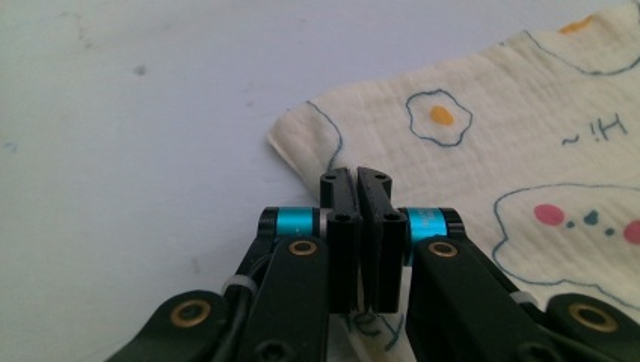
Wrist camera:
Estimate the camera's range to the surface at (292, 79). (Unit: meters) Just the number. Answer: 0.152
What margin of depth does the surface at (9, 239) have over the surface at (319, 332) (meters)? Just the number. Answer: 0.063
What's farther from the viewpoint: the surface at (260, 166) or the surface at (518, 24)? Answer: surface at (518, 24)
Between the surface at (302, 128) and the surface at (21, 112), what's closest to the camera? Answer: surface at (302, 128)
need distance the surface at (292, 79) to the surface at (302, 128)
(Unit: meters) Just the number. Answer: 0.042
